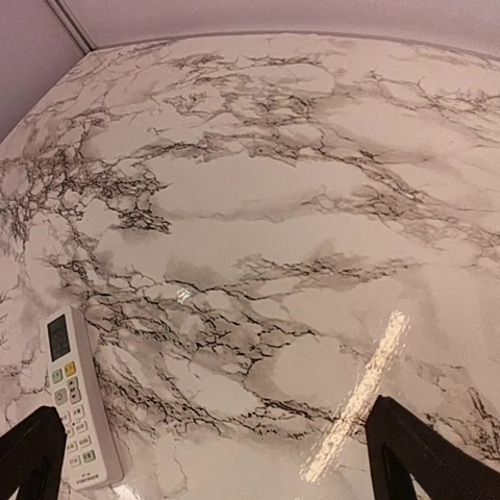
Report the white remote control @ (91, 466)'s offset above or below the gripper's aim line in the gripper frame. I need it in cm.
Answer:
down 13.2 centimeters
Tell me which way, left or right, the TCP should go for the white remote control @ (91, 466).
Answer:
left
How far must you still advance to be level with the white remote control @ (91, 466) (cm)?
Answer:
5.4 centimeters
